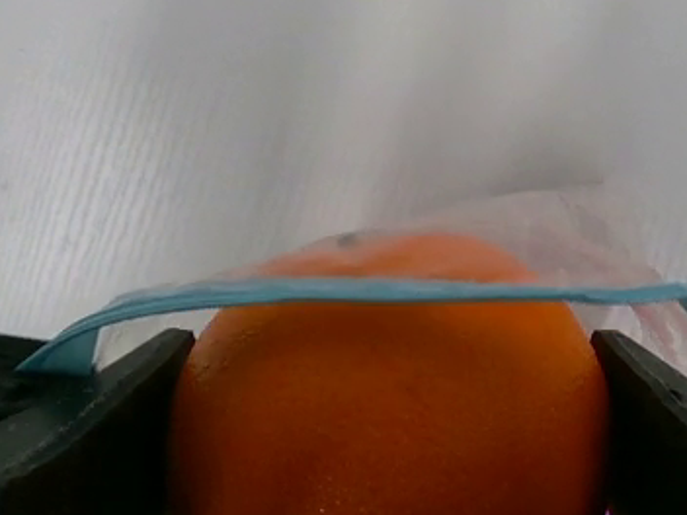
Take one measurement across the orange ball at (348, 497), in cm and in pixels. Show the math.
Actual size ≈ 6.4 cm
Opposite edges: (172, 499), (600, 496)
Size in the image = sqrt((600 - 172)^2 + (499 - 496)^2) = 428 px
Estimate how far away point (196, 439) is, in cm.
11.1
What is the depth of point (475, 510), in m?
0.10
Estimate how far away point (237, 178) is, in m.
0.28
